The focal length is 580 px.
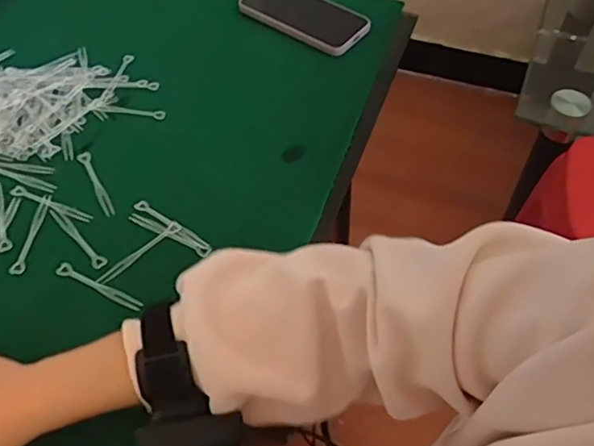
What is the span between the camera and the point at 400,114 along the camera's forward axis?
151.0 centimetres

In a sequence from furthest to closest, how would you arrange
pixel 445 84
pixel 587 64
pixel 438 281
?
pixel 445 84, pixel 587 64, pixel 438 281

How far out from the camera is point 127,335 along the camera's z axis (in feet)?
1.334

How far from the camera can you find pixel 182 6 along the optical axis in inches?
28.69

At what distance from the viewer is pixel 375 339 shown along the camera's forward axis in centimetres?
35.1

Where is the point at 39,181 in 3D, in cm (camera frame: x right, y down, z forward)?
(-24.4, -3.9, 57.7)

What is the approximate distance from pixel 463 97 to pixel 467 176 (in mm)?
279

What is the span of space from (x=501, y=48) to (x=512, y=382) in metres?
1.671

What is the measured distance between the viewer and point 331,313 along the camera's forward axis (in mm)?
378

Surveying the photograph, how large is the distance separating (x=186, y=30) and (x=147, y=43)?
0.162 feet

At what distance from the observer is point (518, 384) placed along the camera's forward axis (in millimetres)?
292

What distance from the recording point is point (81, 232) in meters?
0.541

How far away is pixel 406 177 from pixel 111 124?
1.000 metres

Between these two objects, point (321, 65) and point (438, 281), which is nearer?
point (438, 281)

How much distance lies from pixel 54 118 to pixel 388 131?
1008mm

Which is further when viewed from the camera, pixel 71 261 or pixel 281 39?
pixel 281 39

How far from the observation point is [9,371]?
41.3 centimetres

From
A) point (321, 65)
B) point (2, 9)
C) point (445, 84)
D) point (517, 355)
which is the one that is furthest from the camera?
point (445, 84)

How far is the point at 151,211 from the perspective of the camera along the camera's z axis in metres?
0.549

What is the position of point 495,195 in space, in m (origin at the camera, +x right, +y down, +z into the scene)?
(0.522, -0.072, 1.485)

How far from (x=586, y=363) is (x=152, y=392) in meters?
0.270

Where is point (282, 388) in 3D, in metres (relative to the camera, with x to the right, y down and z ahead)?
(-0.009, 0.109, 0.382)

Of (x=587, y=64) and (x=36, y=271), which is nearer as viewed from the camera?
(x=36, y=271)
